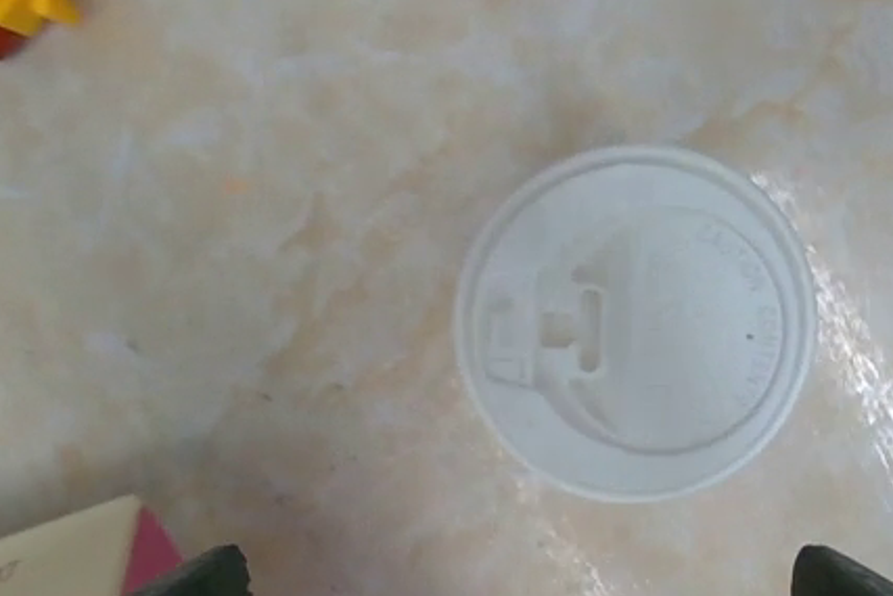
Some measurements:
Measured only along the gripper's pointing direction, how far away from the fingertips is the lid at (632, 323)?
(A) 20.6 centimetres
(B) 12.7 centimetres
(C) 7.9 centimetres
C
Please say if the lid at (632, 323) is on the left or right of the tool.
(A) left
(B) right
B
